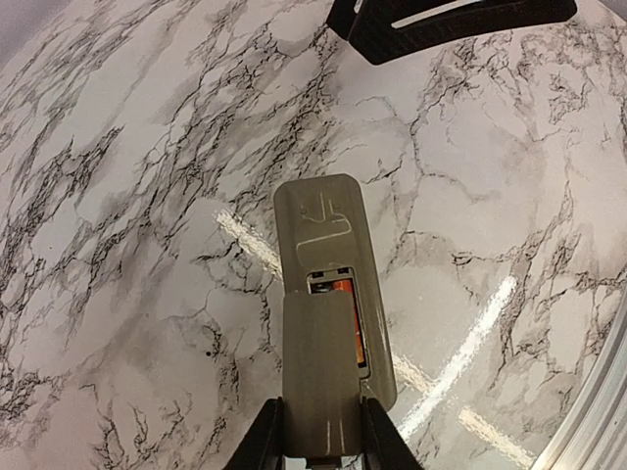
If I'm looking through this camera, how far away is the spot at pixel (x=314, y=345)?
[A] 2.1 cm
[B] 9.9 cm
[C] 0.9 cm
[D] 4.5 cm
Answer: B
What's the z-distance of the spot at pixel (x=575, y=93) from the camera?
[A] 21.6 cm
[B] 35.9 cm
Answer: A
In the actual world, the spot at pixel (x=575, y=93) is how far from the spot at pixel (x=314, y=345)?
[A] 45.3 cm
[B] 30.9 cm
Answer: B
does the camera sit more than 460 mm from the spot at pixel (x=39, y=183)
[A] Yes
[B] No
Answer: B
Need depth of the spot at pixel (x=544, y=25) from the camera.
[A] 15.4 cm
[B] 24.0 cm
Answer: B
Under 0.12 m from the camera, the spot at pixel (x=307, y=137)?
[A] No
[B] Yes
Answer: A
